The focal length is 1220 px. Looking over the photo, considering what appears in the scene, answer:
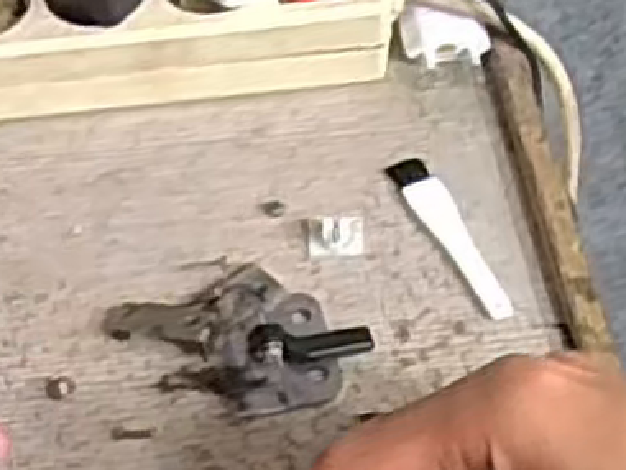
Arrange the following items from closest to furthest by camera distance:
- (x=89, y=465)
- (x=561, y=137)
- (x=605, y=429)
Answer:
(x=605, y=429), (x=89, y=465), (x=561, y=137)

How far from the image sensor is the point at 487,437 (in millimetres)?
288

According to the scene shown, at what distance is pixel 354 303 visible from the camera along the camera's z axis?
434 mm

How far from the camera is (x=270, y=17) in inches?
18.33

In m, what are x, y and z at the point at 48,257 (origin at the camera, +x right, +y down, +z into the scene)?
(-0.096, 0.008, 0.443)

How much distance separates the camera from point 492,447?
288 millimetres

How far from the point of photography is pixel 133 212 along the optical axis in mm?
455

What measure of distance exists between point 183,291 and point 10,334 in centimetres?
6.1

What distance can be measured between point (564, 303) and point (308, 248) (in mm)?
94

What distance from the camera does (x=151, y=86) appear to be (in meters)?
0.467

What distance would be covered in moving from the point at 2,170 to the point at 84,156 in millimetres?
31

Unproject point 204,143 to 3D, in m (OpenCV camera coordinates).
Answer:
(-0.042, -0.035, 0.474)

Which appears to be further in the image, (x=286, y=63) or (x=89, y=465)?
(x=286, y=63)

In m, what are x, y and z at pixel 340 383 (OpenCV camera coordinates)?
(0.009, 0.050, 0.413)

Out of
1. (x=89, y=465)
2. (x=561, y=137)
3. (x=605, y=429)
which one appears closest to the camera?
(x=605, y=429)

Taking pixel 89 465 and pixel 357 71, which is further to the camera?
pixel 357 71

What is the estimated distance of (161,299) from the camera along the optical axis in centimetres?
43.2

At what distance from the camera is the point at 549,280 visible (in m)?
0.437

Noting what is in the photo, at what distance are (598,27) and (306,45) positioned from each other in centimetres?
18.3

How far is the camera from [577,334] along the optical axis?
1.383 ft

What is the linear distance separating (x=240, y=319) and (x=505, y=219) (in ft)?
0.354

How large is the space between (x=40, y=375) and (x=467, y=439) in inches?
7.01

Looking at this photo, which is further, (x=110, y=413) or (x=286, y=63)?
(x=286, y=63)
